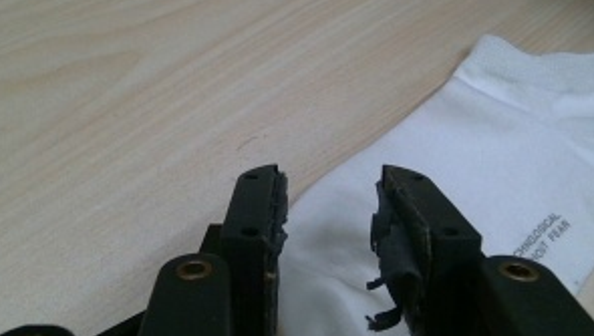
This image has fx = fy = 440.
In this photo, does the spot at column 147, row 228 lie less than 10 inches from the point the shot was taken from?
yes

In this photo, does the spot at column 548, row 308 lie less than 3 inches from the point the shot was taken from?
yes

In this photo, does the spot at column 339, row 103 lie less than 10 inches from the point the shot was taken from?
yes

